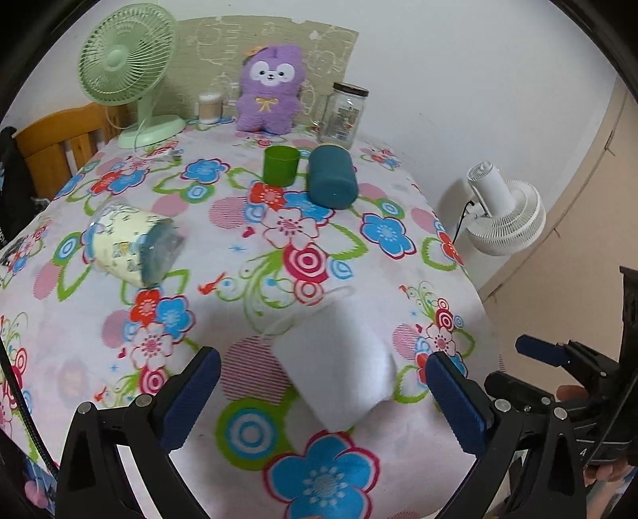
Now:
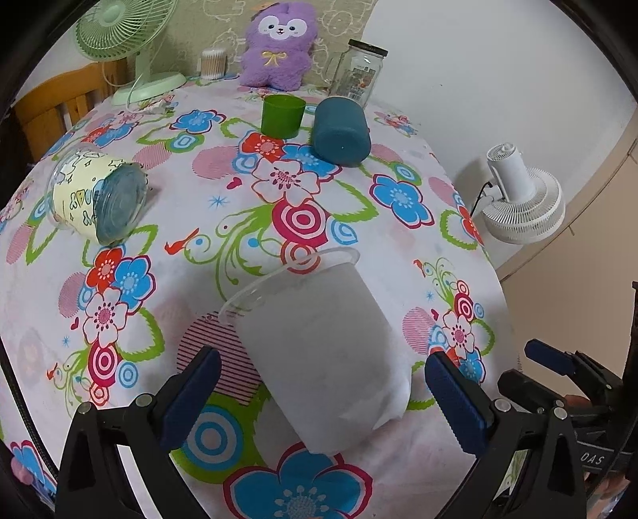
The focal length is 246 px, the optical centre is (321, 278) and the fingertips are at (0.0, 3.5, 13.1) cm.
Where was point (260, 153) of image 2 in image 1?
[266, 203]
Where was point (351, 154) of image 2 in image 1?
[342, 200]
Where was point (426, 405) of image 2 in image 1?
[417, 399]
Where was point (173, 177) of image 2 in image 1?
[194, 226]
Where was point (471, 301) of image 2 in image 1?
[451, 314]
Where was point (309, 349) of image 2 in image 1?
[323, 359]
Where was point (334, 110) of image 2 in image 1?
[326, 160]
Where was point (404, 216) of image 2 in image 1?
[389, 249]
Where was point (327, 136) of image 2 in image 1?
[322, 185]
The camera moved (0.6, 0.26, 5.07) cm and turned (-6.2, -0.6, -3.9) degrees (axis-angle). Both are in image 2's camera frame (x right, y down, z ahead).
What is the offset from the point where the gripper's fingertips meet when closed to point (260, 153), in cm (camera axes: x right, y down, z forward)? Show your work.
Match in image 1: (266, 203)
Lens distortion: too large to triangulate
Estimated depth ≈ 23.4 cm
Right of the camera ≈ -6.5 cm
Down from the camera ≈ -13.4 cm
From the fingertips = (right, down, depth) - fingertips = (-6.5, -13.4, 23.4) - (0.0, 3.5, 13.1) = (-6.5, -16.9, 10.3) cm
Would closing now pinch that exact spot? no
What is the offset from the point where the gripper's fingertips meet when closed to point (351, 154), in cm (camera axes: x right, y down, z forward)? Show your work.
Match in image 1: (342, 200)
Lens distortion: too large to triangulate
Estimated depth ≈ 24.0 cm
Right of the camera ≈ 3.3 cm
Down from the camera ≈ -13.4 cm
From the fingertips = (right, down, depth) - fingertips = (3.3, -13.4, 24.0) - (0.0, 3.5, 13.1) = (3.3, -16.9, 10.9) cm
Would closing now pinch that exact spot? no
